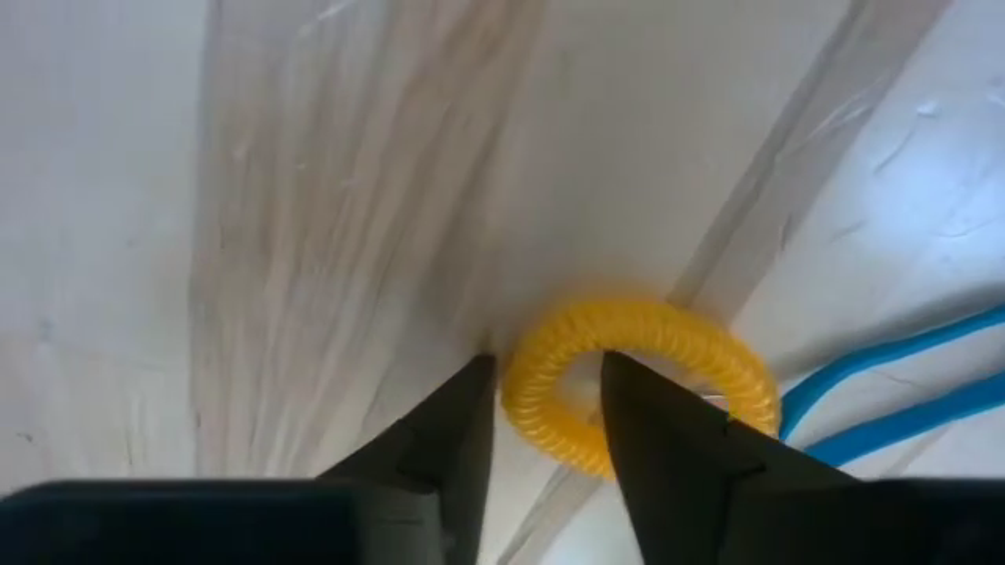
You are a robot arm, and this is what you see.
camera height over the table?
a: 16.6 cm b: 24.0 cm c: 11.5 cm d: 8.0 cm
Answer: d
